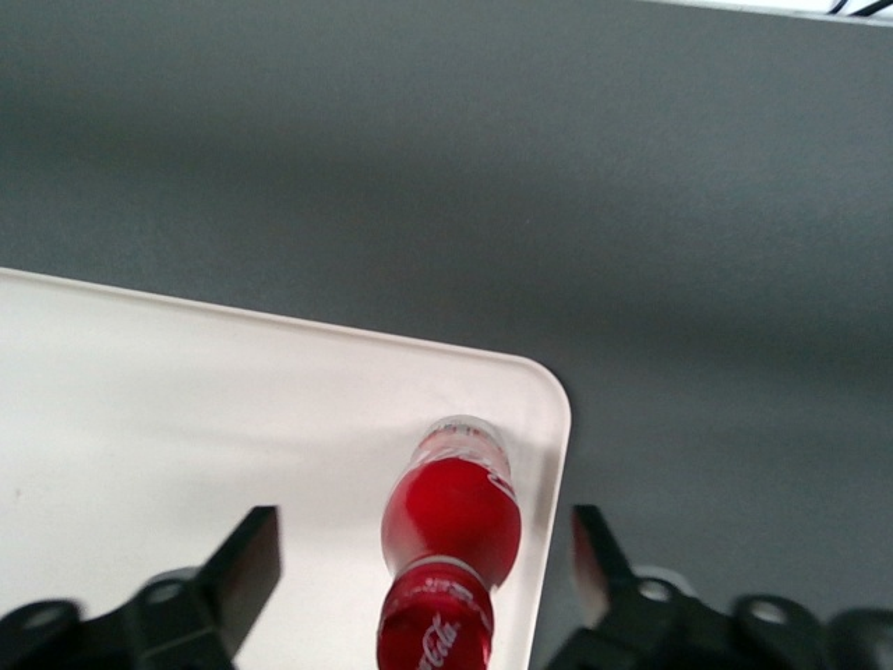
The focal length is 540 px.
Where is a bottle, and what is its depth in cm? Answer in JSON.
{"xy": [451, 524], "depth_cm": 17.2}
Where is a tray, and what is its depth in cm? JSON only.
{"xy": [159, 415], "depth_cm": 30.8}
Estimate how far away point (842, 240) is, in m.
0.300
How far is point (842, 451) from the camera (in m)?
0.301
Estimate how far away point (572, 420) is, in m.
0.304
